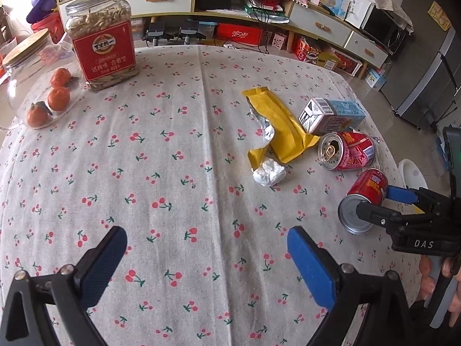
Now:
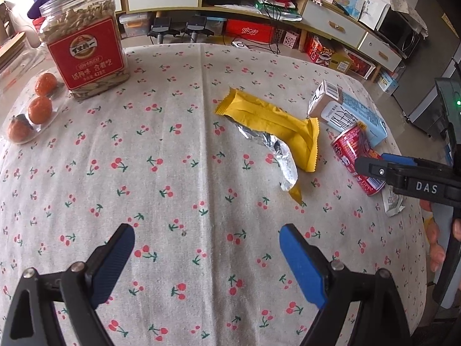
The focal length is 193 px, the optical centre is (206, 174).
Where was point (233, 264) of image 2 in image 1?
[236, 211]
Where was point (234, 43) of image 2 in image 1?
[225, 45]
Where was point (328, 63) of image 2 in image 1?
[315, 62]
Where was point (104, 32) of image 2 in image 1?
[121, 33]
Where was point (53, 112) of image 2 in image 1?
[70, 101]
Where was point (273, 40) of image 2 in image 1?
[262, 42]
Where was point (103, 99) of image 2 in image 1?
[118, 89]
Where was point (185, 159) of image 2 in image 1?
[191, 132]
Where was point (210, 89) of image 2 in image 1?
[208, 81]
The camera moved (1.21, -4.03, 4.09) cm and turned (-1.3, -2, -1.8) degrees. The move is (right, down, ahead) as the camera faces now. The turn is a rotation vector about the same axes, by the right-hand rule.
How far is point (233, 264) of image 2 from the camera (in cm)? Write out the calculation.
Match in image 1: (236, 211)
Lens distortion: too large to triangulate
Estimated depth ≈ 14.4 cm
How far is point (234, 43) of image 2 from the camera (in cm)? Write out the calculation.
Match in image 1: (225, 45)
Lens distortion: too large to triangulate
Estimated depth ≈ 85.0 cm
